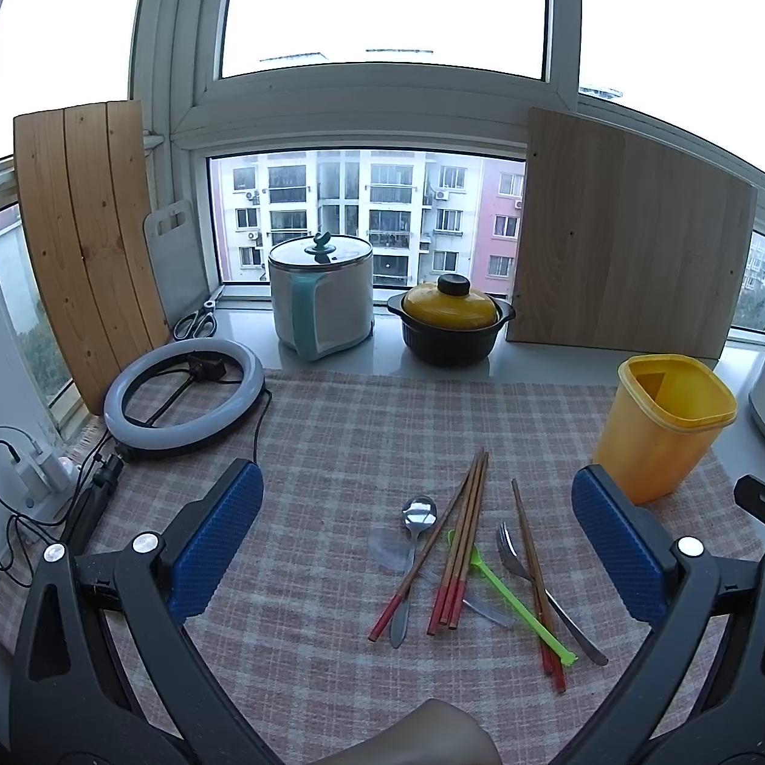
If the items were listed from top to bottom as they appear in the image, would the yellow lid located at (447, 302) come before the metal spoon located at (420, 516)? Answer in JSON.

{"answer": "yes"}

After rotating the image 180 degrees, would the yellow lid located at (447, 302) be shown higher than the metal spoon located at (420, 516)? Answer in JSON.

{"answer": "no"}

